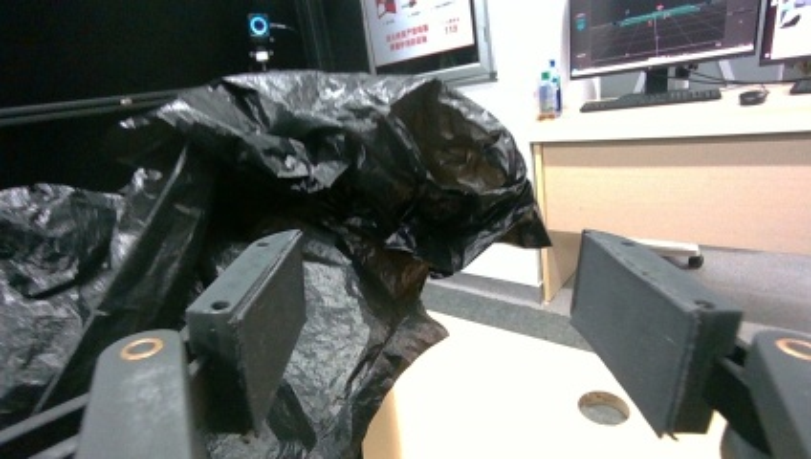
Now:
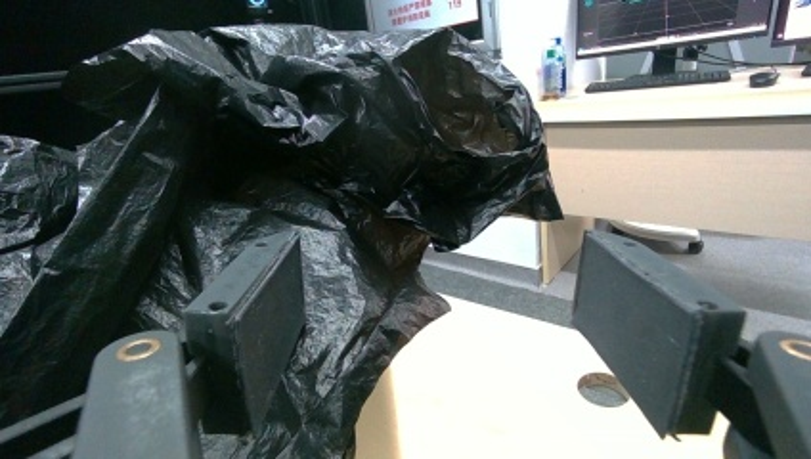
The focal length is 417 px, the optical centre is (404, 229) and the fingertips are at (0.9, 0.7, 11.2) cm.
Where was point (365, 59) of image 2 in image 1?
[363, 113]
